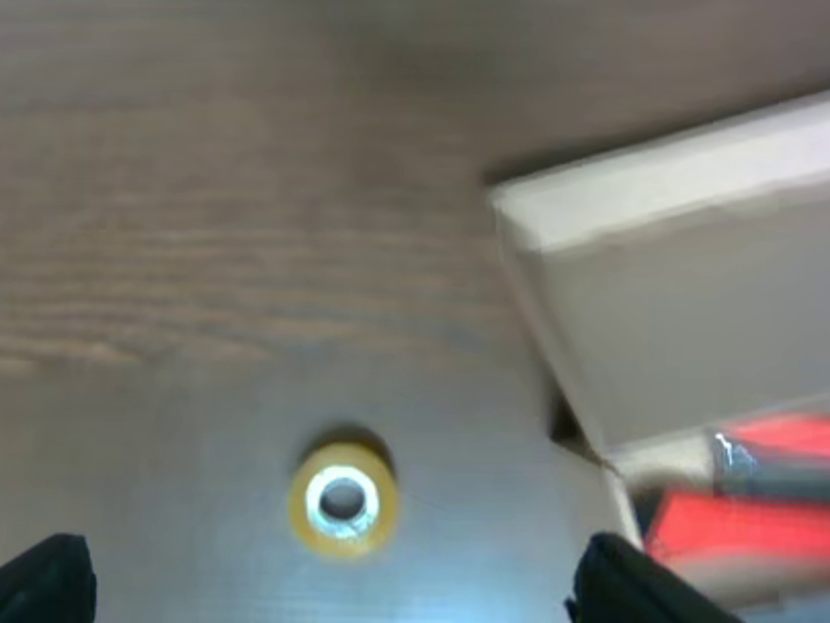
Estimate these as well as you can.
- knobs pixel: No knobs in view
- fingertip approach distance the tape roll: 19.8 cm
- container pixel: (730, 212)
